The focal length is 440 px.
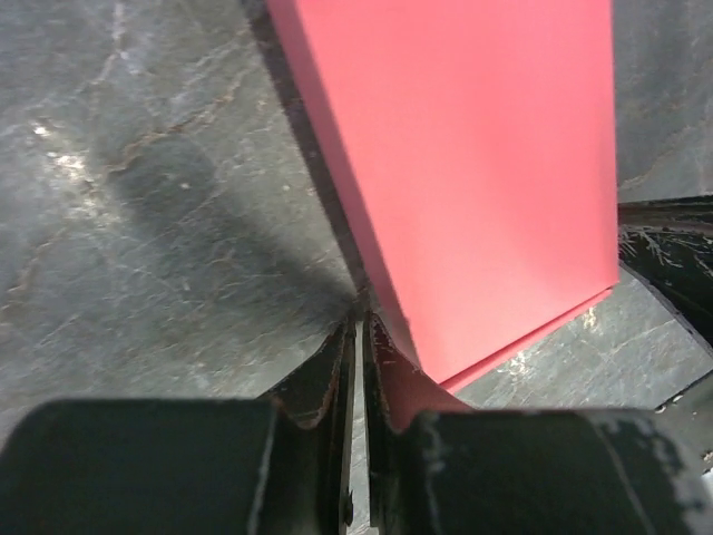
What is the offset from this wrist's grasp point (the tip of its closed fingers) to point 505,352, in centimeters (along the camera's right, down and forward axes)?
(5.1, 1.0, 0.1)

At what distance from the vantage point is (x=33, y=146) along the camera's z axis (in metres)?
0.098

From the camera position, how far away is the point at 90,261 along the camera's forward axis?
0.112m

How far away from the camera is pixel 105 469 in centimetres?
3.1

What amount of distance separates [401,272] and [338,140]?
0.039 meters

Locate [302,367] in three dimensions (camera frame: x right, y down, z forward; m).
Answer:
(-0.014, 0.022, 0.098)

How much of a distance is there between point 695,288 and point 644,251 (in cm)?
2.0

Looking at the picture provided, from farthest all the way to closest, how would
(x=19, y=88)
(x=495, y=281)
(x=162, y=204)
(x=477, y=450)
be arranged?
1. (x=495, y=281)
2. (x=162, y=204)
3. (x=19, y=88)
4. (x=477, y=450)

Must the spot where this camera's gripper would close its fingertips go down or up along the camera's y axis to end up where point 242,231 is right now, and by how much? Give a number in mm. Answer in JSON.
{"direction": "up", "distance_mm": 30}

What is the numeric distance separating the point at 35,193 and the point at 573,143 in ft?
0.469

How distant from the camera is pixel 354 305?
0.493ft

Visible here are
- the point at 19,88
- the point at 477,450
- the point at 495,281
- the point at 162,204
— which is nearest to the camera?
the point at 477,450

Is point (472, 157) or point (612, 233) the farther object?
point (612, 233)

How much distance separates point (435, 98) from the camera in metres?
0.106

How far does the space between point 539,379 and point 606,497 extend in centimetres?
19.6

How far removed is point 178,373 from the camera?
13.5 centimetres

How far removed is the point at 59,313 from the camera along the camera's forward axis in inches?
4.50

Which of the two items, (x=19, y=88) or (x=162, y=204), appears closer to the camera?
(x=19, y=88)

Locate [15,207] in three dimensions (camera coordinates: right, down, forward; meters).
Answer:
(-0.082, -0.014, 0.102)

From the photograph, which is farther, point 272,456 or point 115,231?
point 115,231

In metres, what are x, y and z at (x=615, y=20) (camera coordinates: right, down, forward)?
(0.085, -0.083, 0.145)

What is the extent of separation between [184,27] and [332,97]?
0.039 m

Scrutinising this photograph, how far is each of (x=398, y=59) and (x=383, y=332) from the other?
7.3 cm

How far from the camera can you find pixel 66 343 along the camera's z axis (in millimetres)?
118

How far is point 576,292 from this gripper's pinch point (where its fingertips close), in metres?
0.078

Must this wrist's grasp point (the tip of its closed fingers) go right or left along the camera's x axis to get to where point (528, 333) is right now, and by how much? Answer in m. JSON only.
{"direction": "right", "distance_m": 0.060}

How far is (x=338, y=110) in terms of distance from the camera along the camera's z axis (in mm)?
100
